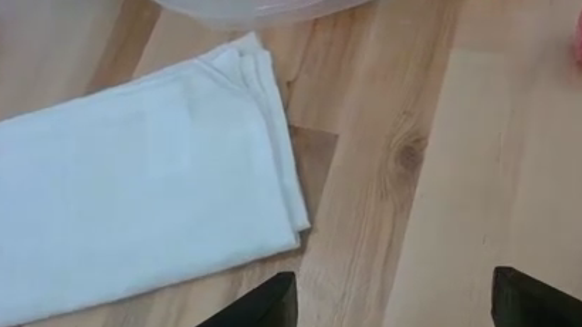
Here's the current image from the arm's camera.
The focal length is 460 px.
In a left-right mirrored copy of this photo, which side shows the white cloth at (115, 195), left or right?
right
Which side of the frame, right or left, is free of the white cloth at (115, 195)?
right
